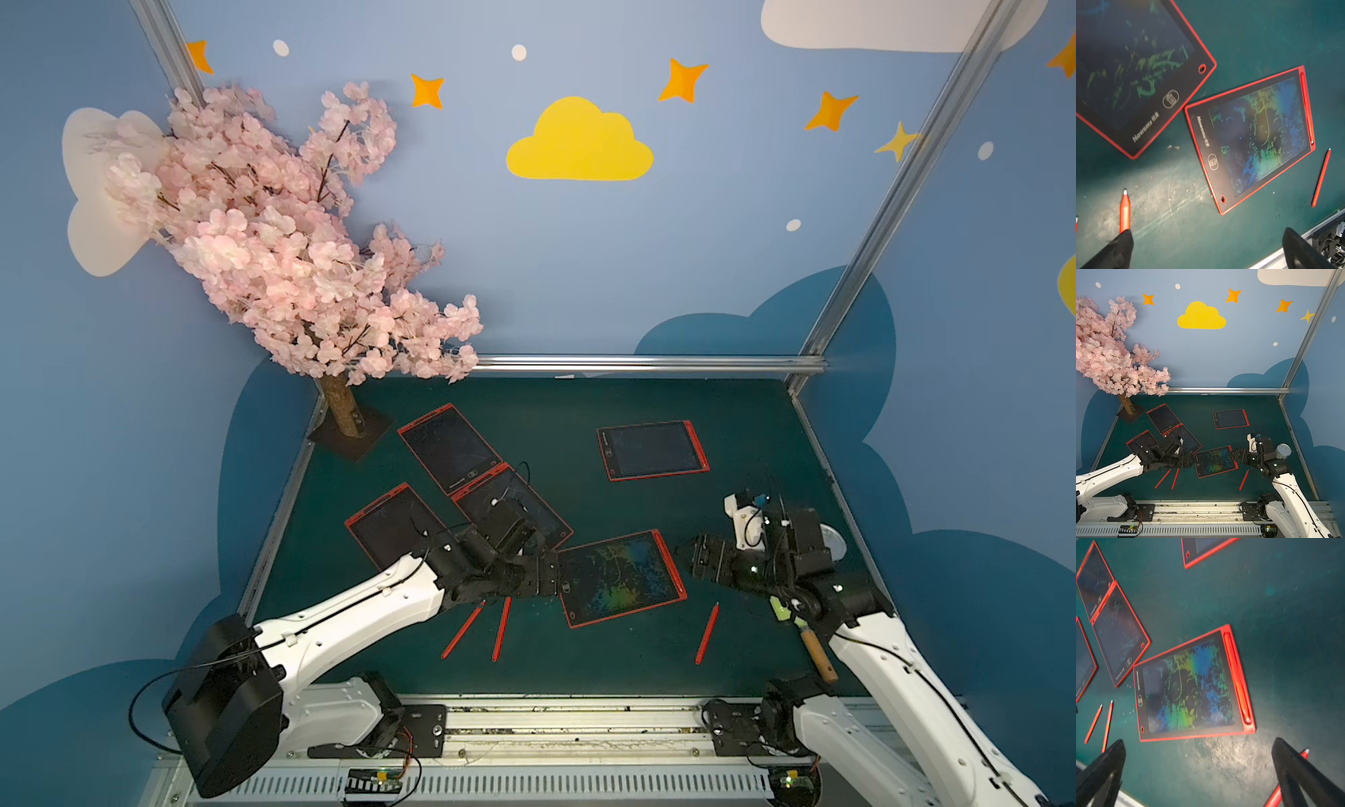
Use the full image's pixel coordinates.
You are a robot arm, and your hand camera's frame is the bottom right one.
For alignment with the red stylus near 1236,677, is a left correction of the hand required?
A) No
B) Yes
A) No
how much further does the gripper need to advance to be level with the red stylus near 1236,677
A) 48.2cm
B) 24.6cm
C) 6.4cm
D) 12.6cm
D) 12.6cm
